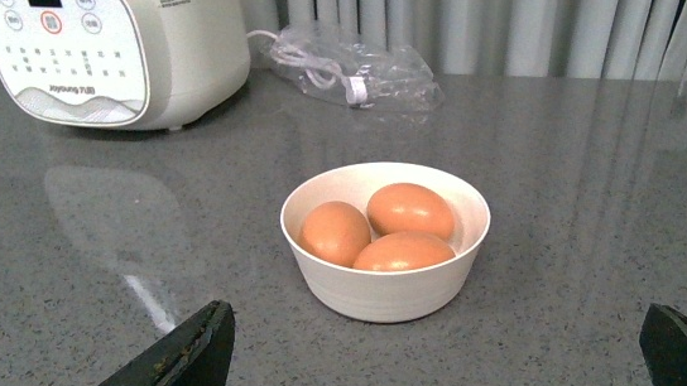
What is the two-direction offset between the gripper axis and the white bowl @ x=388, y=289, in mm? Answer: 9mm to the left and 90mm down
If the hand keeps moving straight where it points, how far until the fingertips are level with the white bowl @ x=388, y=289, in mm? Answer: ~118mm
